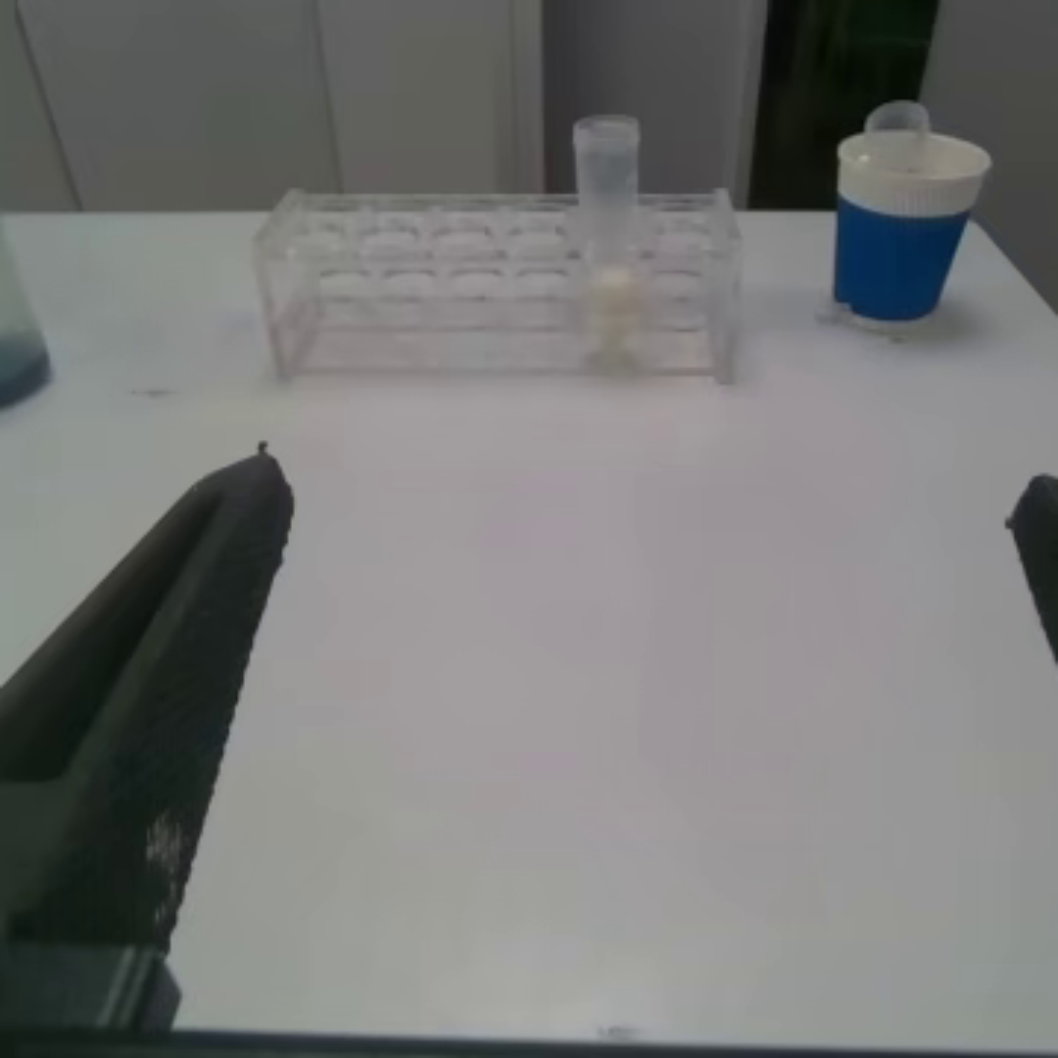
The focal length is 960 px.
Prompt: Check whether the width of the cup at (915, 171) is under 2 inches.
[A] Yes
[B] No
Response: [B] No

Prompt: Please tell me the depth of the cup at (915, 171) as seen from the camera.
[A] 13.0 inches
[B] 19.7 inches
Response: [B] 19.7 inches

